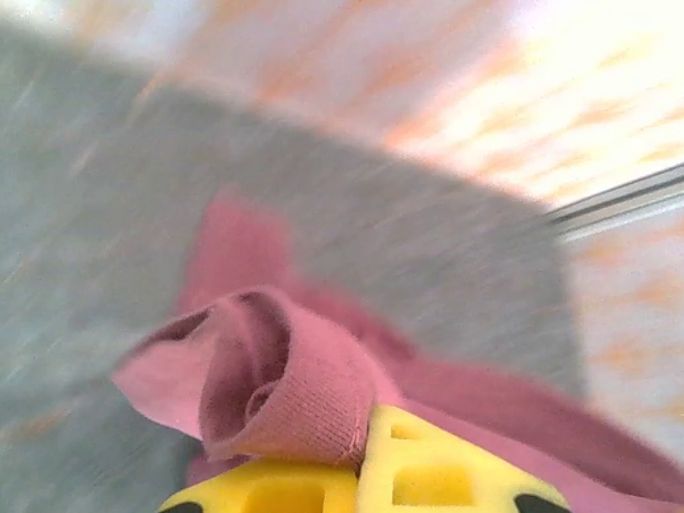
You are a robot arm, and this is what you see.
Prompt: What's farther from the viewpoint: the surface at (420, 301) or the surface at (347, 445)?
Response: the surface at (420, 301)

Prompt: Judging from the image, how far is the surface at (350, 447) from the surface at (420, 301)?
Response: around 43.2 cm

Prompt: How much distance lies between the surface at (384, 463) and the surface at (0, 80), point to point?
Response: around 36.1 cm

